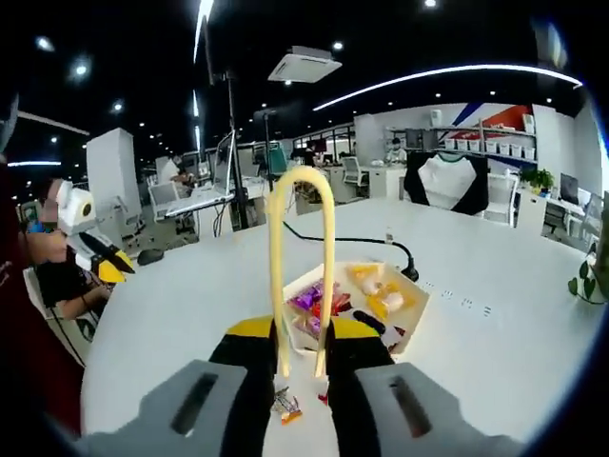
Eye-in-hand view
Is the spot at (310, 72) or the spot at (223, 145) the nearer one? The spot at (223, 145).
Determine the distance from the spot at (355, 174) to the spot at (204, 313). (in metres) 3.663 meters.
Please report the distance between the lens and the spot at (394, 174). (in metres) 3.063 meters.
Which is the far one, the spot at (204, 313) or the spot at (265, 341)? The spot at (204, 313).
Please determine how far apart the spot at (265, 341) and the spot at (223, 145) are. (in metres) 0.903 meters.
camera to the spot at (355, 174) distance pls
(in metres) 3.570 meters.
